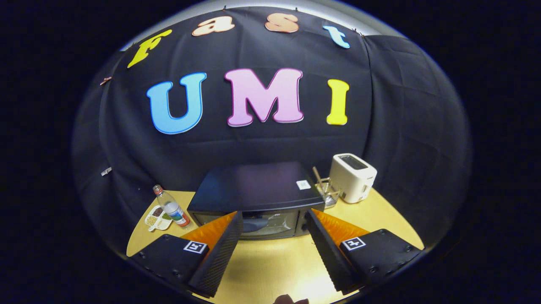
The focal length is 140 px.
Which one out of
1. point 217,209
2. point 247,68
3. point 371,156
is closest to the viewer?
point 217,209

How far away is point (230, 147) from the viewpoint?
24.73 inches

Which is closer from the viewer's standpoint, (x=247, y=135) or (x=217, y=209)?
(x=217, y=209)

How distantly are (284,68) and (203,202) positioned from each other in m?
0.679

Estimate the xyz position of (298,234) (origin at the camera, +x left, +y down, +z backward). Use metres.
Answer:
(-0.070, 0.255, -0.341)

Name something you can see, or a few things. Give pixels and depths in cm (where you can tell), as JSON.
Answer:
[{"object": "toaster oven", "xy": [258, 198], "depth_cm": 30.0}, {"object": "small white sticker", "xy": [302, 184]}, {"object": "plastic bottle", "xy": [170, 207], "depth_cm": 31.0}, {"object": "wire rack", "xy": [329, 193]}, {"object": "wooden table", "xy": [271, 266]}, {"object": "white compartment tray", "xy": [157, 218]}]

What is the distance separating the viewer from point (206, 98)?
508 mm

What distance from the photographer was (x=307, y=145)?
71.4cm

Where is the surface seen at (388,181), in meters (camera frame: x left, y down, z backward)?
(-0.847, 0.207, -0.759)

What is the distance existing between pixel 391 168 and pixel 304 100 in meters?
0.809

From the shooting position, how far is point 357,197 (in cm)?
45.3

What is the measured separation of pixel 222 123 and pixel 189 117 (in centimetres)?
16.9

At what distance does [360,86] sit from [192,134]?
1011mm

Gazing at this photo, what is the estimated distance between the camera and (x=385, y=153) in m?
0.754

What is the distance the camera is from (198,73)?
1.451ft

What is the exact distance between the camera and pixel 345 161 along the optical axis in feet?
1.742

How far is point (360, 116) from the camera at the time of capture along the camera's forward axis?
72.3cm

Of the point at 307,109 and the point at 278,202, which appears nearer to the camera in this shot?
the point at 278,202
